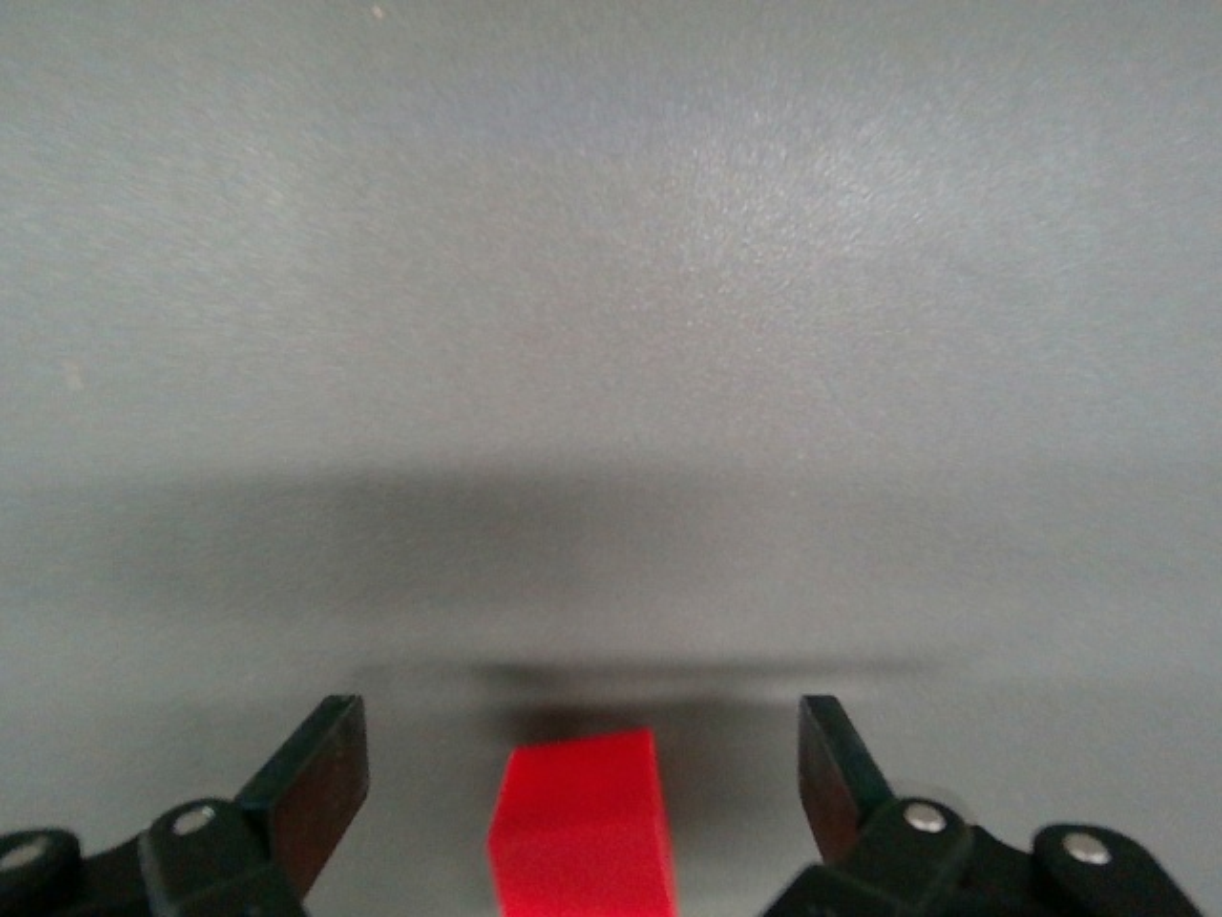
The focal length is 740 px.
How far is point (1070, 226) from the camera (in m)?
0.166
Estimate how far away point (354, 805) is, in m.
0.145
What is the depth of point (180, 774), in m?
0.178
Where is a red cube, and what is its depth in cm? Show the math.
Pixel: (583, 831)
Edge pixels: (487, 839), (666, 821)
Span in pixels = √((666 - 487)² + (839 - 821)²) = 180 px
Physical span ≈ 3.5 cm
Distance = focal length · physical span / span in pixels = 740 · 3.5 / 180 = 14.4 cm
